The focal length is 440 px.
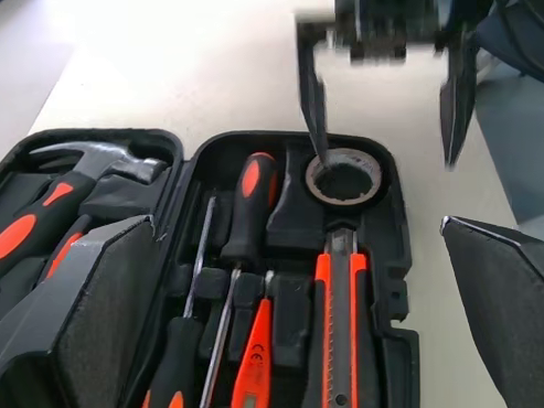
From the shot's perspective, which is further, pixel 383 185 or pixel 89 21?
pixel 89 21

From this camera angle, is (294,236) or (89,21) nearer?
(294,236)

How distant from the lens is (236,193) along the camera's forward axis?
0.946 feet

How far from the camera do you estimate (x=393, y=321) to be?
0.249 m

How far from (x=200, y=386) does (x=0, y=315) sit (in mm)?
122

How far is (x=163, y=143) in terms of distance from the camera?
12.74 inches

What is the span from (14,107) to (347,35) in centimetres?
34.0

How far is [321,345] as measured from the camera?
0.729 feet

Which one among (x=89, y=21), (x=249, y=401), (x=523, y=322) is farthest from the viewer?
(x=89, y=21)

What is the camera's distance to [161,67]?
17.13 inches

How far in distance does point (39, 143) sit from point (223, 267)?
187 mm

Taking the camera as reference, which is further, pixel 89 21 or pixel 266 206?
pixel 89 21

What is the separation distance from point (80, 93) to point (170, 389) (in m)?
0.320

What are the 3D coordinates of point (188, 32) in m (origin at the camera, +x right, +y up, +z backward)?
(-0.091, 0.187, -0.475)

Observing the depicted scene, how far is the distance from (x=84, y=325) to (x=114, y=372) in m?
0.014

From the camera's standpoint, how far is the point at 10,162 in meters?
0.318

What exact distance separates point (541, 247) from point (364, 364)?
159 millimetres

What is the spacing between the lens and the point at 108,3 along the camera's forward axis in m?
0.541

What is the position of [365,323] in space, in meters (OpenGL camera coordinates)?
(0.050, -0.064, -0.231)

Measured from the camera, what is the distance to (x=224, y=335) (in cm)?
23.0

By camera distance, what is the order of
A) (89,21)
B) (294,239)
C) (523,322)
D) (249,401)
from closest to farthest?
(523,322), (249,401), (294,239), (89,21)

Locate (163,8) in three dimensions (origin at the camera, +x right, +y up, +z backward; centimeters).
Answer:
(-12.8, 23.3, -51.7)

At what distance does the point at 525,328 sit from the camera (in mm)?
72
